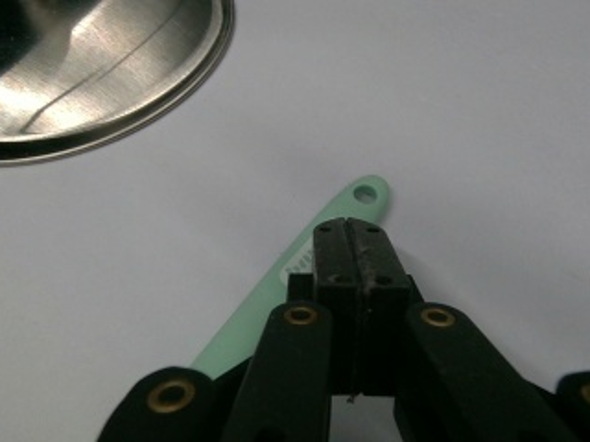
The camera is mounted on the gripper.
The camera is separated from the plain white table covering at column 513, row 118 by 14.1 centimetres.
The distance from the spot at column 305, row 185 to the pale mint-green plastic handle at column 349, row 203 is 2.7 centimetres.
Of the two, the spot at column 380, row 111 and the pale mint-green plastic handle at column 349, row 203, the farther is the spot at column 380, row 111.
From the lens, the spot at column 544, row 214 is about 12.1 centimetres away.
